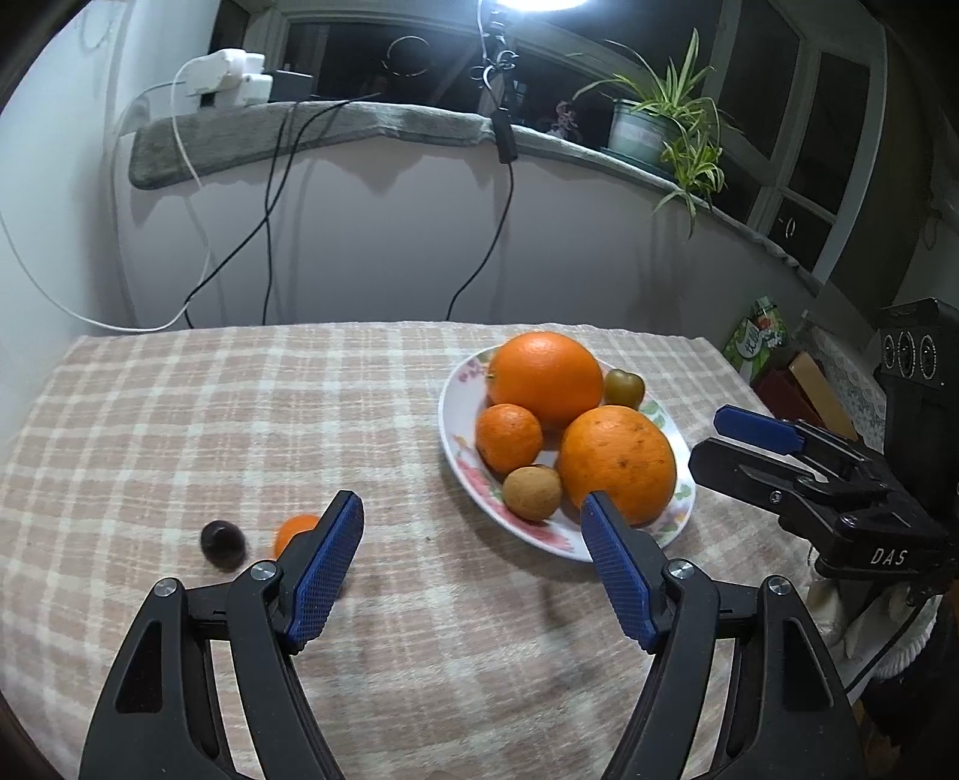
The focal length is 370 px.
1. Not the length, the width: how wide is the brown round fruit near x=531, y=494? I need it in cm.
3.0 cm
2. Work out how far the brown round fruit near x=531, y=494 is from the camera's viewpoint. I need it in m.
0.169 m
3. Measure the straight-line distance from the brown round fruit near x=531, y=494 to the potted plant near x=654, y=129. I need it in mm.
583 mm
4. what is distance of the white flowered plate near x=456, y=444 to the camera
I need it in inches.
7.8 in
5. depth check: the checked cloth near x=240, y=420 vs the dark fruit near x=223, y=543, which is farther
the checked cloth
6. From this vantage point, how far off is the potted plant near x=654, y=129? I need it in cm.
41.0 cm
